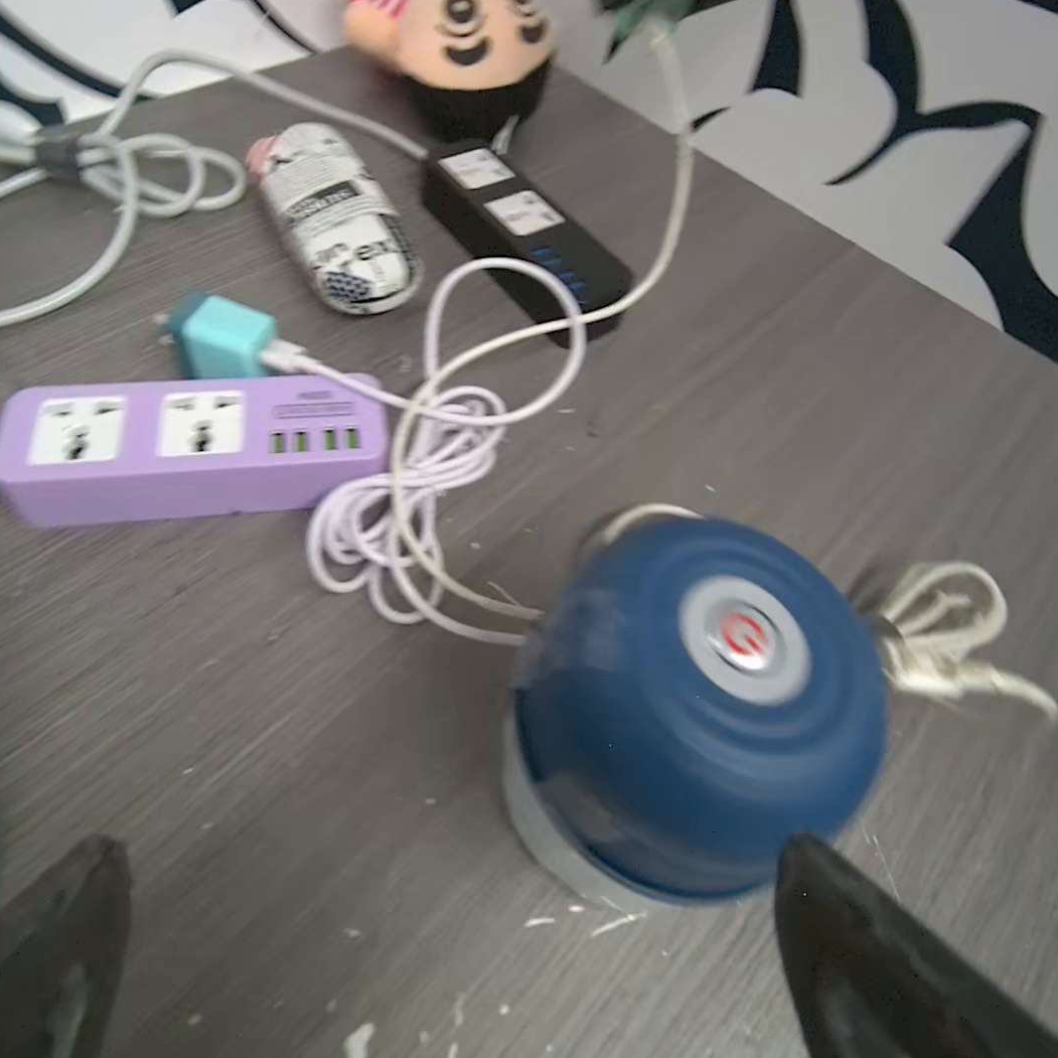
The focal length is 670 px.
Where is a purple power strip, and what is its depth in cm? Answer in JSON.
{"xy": [242, 445], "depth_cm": 27.9}
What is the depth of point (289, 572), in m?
0.282
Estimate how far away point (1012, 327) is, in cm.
47.5
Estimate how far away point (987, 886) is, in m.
0.237
